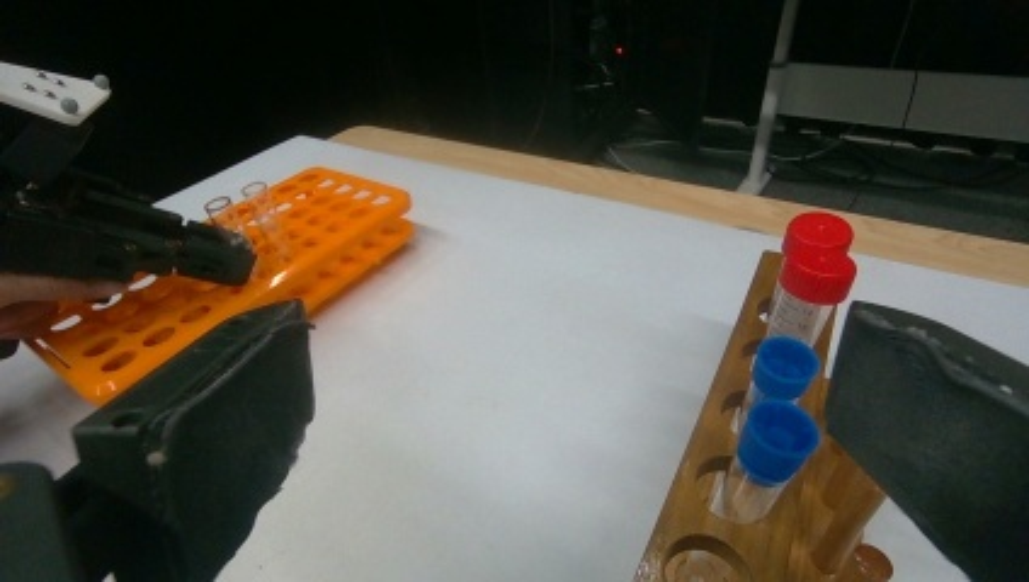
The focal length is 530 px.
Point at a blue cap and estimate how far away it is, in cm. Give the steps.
Location: (780, 430)
Edges: (746, 468), (804, 409)
Apparent span = sqrt((804 - 746)**2 + (468 - 409)**2) = 83 px
Physical span ~ 2.0 cm
Distance = focal length * physical span / apparent span = 530 * 2.0 / 83 = 12.8 cm
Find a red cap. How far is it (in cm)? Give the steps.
Location: (816, 277)
Edges: (814, 301), (820, 253)
Apparent span = sqrt((820 - 814)**2 + (301 - 253)**2) = 48 px
Physical span ~ 1.6 cm
Distance = focal length * physical span / apparent span = 530 * 1.6 / 48 = 17.7 cm
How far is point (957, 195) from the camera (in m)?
1.577
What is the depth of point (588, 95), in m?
1.819
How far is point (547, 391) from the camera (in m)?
0.306
